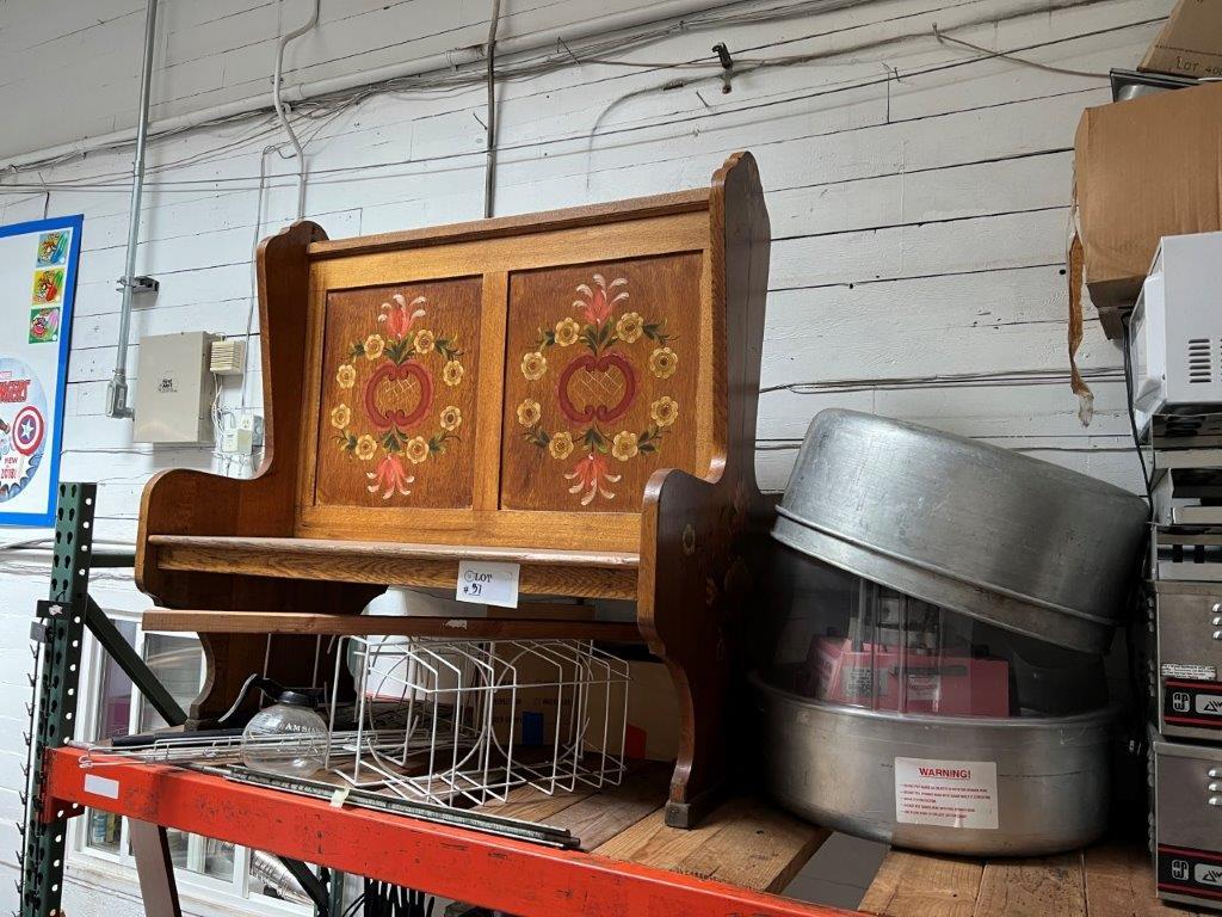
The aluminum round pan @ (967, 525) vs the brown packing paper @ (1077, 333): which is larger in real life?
the aluminum round pan
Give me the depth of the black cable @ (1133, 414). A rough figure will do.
around 2.5 m
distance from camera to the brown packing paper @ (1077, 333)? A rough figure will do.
around 2.3 m
